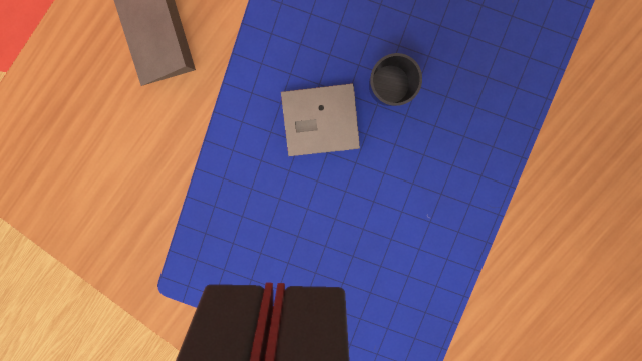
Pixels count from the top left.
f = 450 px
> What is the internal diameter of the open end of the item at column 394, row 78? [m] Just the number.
0.037
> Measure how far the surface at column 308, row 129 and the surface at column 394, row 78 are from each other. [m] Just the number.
0.091
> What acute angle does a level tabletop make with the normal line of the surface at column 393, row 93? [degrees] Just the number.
90
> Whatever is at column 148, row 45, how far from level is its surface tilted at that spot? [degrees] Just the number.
27
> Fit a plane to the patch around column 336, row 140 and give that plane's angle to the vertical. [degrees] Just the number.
90
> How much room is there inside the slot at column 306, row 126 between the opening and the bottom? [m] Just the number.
0.004
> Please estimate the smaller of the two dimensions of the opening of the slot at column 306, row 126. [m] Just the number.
0.010
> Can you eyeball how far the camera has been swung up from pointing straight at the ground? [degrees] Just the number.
7
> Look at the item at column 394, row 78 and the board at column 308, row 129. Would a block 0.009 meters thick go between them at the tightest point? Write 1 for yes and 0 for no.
1
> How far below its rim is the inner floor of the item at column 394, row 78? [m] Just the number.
0.047
